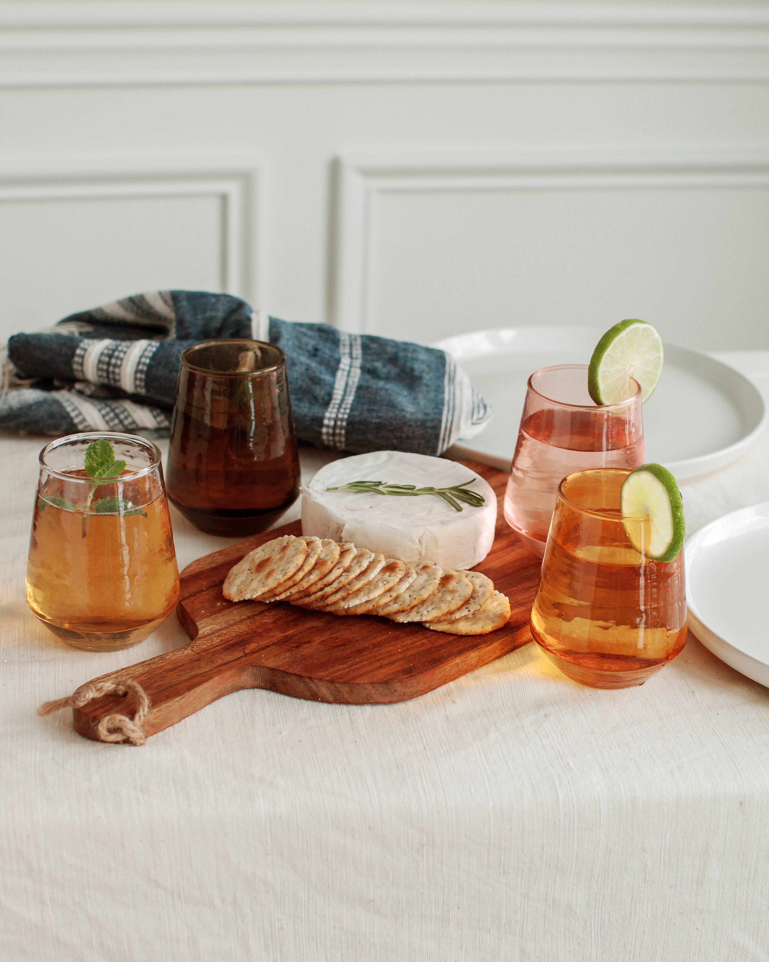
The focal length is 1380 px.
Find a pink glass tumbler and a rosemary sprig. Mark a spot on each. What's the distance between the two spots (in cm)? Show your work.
Pink glass tumbler: at (564, 445), depth ≈ 85.4 cm
Rosemary sprig: at (414, 491), depth ≈ 88.2 cm
Offset in the image plane ≈ 9.6 cm
Depth offset = 88.2 - 85.4 = 2.8 cm
Distance = sqrt(offset in the image plane^2 + depth offset^2) = sqrt(9.6^2 + 2.8^2) = 10.0 cm
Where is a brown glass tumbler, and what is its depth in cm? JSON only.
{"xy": [232, 437], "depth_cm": 86.3}
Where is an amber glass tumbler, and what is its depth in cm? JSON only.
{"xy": [604, 590], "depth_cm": 73.6}
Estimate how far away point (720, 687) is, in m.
0.789
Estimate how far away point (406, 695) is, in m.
0.767
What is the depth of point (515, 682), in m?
0.788
